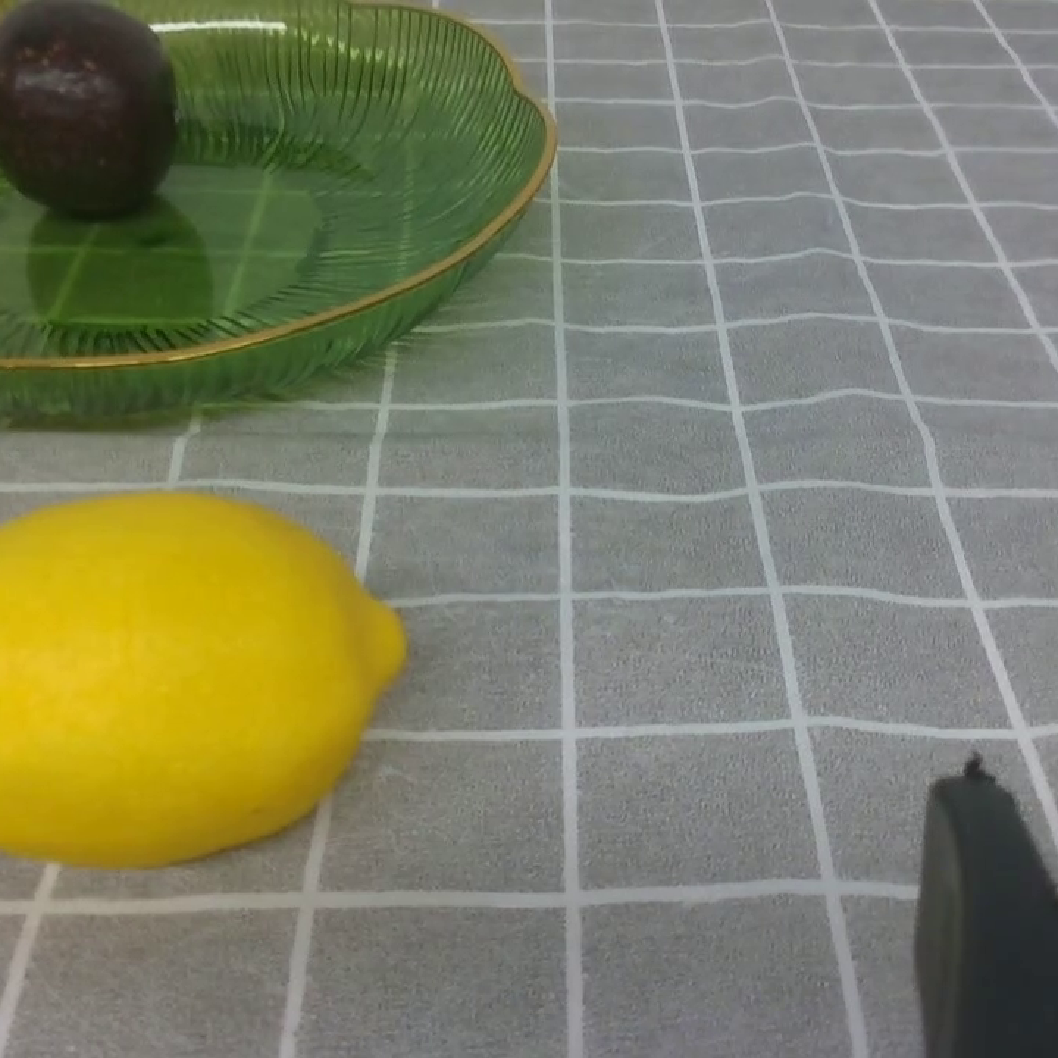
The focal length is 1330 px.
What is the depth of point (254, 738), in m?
0.220
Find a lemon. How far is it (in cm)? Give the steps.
Position in the image: (132, 666)
Edges: (130, 494), (130, 867)
Size in pixels = 867 − 494 = 373 px
Actual size ≈ 6.4 cm
Distance from the camera = focal length × actual size ÷ size in pixels = 1330 × 6.4 ÷ 373 = 22.8 cm
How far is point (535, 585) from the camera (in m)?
0.303
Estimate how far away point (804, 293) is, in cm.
40.0
